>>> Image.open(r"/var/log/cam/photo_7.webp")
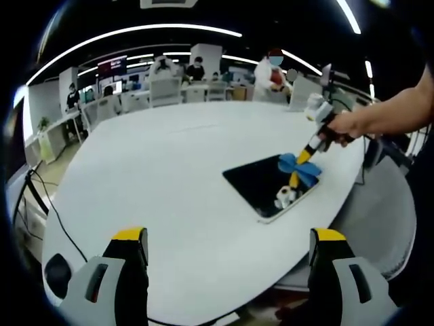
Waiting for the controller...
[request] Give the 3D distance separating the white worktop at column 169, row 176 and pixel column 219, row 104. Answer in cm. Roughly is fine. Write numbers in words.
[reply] Ninety-nine centimetres
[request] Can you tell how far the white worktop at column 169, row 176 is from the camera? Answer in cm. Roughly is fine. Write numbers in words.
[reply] Thirty-three centimetres
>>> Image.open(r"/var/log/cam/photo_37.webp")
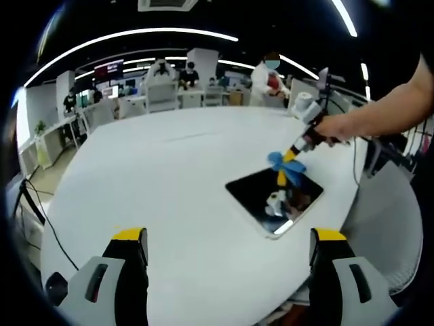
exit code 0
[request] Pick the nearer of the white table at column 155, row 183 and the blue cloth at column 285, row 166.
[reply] The white table
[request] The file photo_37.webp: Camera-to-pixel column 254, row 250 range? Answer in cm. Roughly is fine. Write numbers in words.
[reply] Twenty centimetres
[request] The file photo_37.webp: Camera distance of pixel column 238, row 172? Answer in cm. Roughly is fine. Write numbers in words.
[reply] Thirty-nine centimetres
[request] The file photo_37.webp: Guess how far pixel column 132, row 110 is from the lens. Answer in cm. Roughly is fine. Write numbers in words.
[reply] Two hundred twenty-two centimetres
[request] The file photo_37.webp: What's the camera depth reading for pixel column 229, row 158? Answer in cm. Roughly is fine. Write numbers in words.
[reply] Forty-five centimetres
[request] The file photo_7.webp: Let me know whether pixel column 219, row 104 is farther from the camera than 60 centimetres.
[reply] Yes
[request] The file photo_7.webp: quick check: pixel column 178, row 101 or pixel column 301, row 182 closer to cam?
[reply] Pixel column 301, row 182
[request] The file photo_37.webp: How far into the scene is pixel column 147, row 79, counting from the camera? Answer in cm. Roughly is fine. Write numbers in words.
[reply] One hundred seventy-eight centimetres
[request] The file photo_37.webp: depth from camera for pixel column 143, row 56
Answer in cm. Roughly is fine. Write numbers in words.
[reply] Three hundred fifty-nine centimetres
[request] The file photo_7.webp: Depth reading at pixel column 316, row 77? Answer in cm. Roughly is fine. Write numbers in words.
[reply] Four hundred thirty centimetres
